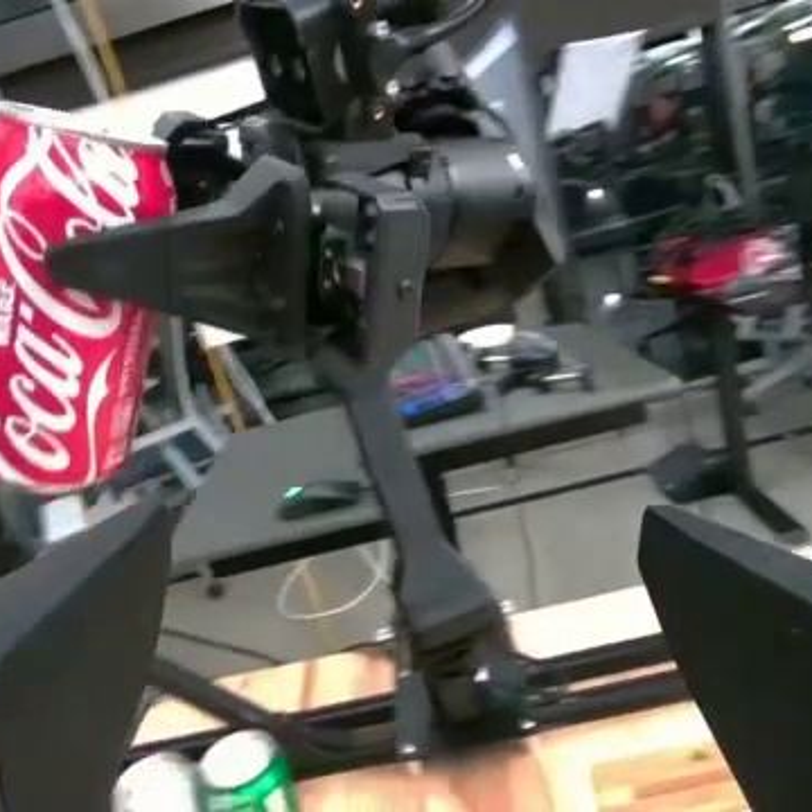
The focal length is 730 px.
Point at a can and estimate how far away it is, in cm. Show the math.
Location: (59, 305)
Edges: (15, 484), (80, 131)
Size in the image = sqrt((80 - 15)**2 + (484 - 131)**2) = 359 px
Physical size ~ 12.0 cm
Depth = focal length * physical size / size in the image = 730 * 12.0 / 359 = 24.4 cm
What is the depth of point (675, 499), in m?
2.65
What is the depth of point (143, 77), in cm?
344.6
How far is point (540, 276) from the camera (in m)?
0.34
